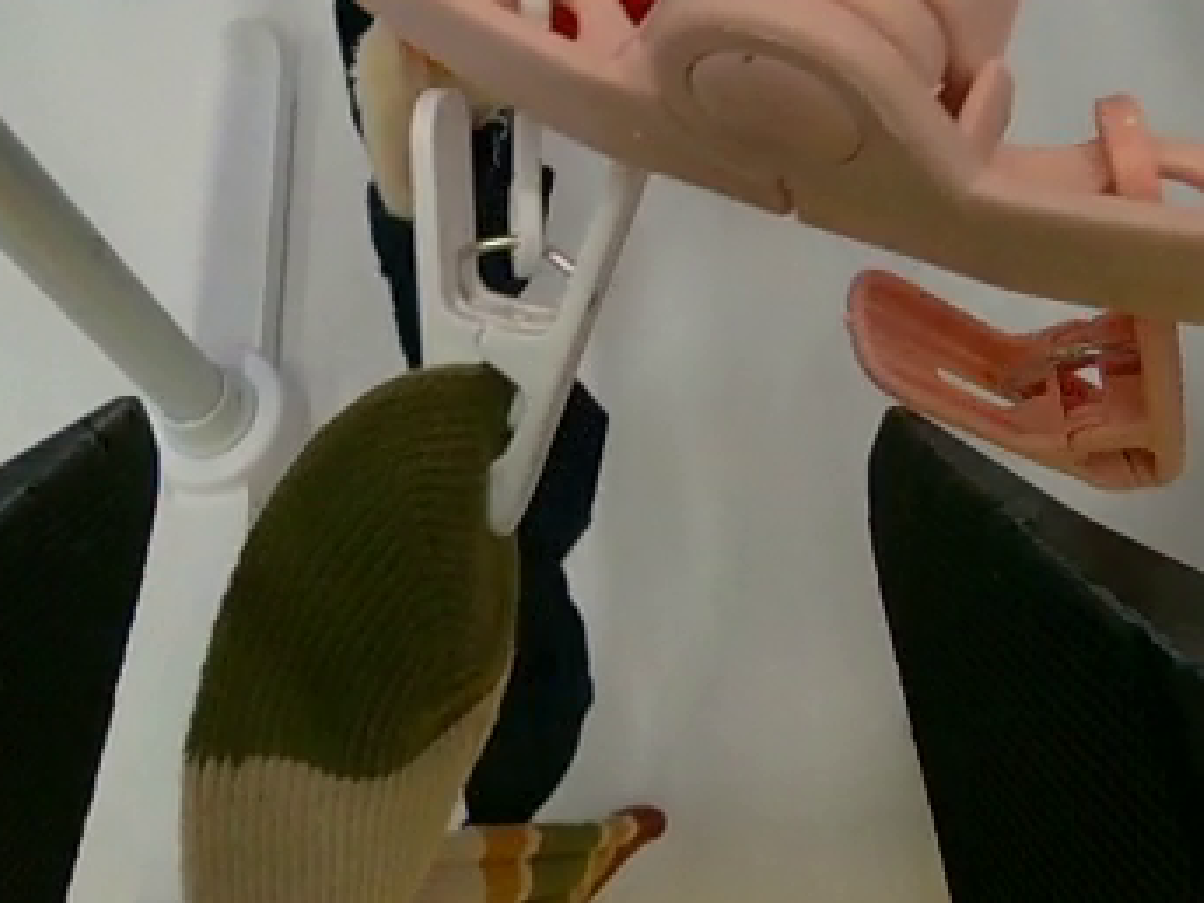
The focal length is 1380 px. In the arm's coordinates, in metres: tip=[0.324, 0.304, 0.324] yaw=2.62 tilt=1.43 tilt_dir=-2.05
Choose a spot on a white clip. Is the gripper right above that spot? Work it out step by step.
White clip: at (533, 344)
Going straight down, the gripper lands at: (826, 872)
Gap right in the picture ~ -0.004 m
Gap up in the picture ~ 0.025 m
Picture right, in the arm's axes = (cos(yaw), sin(yaw)) = (cos(2.62), sin(2.62)) = (-0.867, 0.498)
Picture up, in the arm's axes = (-sin(yaw), cos(yaw)) = (-0.498, -0.867)
Move = gap right * picture right + gap up * picture up = -0.004 * (-0.867, 0.498) + 0.025 * (-0.498, -0.867) = (-0.009, -0.024) m
Goal = tip + move = (0.324, 0.304) + (-0.009, -0.024) = (0.315, 0.280) m
Length of the move = sqrt((-0.009)**2 + (-0.024)**2) = 0.026 m
Lined up (within 0.02 m)? 0.026 >= 0.02, so no
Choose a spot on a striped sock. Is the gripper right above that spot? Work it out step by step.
Striped sock: at (362, 649)
Going straight down, the gripper lands at: (826, 872)
Gap right in the picture ~ -0.032 m
Gap up in the picture ~ -0.008 m (measured parallel to the ground, though from here the point appears above the landing spot)
Picture right, in the arm's axes = (cos(yaw), sin(yaw)) = (cos(2.62), sin(2.62)) = (-0.867, 0.498)
Picture up, in the arm's axes = (-sin(yaw), cos(yaw)) = (-0.498, -0.867)
Move = gap right * picture right + gap up * picture up = -0.032 * (-0.867, 0.498) + (-0.008) * (-0.498, -0.867) = (0.032, -0.009) m
Goal = tip + move = (0.324, 0.304) + (0.032, -0.009) = (0.356, 0.295) m
Length of the move = sqrt(0.032**2 + (-0.009)**2) = 0.033 m
Lined up (within 0.02 m)? 0.033 >= 0.02, so no
